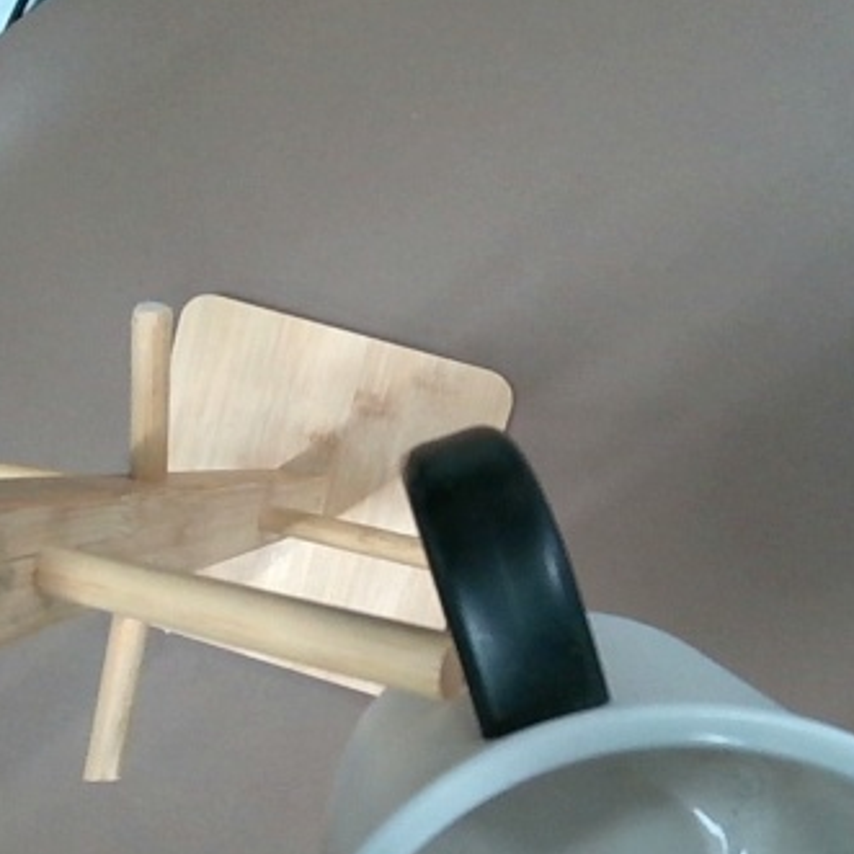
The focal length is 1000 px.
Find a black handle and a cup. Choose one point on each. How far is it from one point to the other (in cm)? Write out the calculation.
Black handle: at (499, 558), depth ~ 11.9 cm
Cup: at (612, 834), depth ~ 18.8 cm
Offset across the image ~ 5.9 cm
Depth offset = 18.8 - 11.9 = 6.9 cm
Straight-line distance = sqrt(offset across the image**2 + depth offset**2) = sqrt(5.9**2 + 6.9**2) = 9.1 cm
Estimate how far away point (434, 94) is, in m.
0.455
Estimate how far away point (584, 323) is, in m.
0.458
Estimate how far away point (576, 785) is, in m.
0.185
